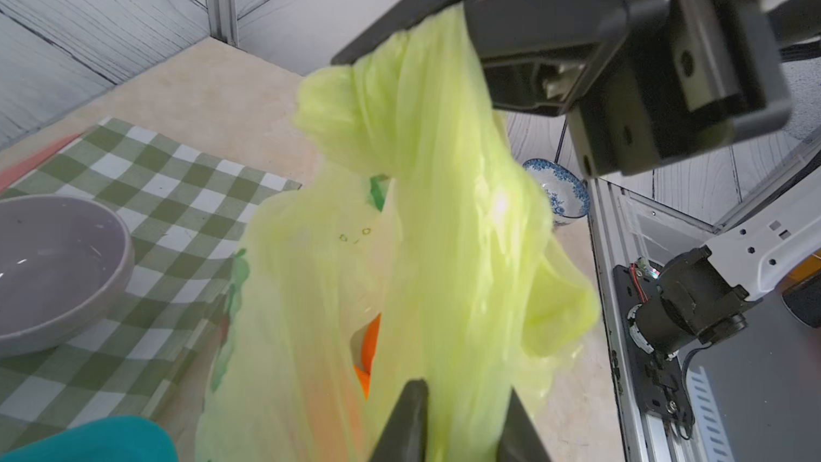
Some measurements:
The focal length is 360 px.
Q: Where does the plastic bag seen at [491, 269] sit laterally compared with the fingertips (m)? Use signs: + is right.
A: 0.009
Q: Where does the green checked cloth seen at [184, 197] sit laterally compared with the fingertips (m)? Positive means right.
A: -0.274
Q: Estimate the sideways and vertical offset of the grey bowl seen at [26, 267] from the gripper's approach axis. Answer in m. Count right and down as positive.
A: (-0.319, 0.086)
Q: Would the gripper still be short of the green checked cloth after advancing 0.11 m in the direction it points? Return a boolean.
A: true
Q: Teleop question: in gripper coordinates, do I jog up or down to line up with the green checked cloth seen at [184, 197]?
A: down
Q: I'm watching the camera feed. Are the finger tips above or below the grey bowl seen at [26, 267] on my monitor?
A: below
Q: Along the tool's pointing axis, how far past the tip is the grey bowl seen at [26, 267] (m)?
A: 0.157
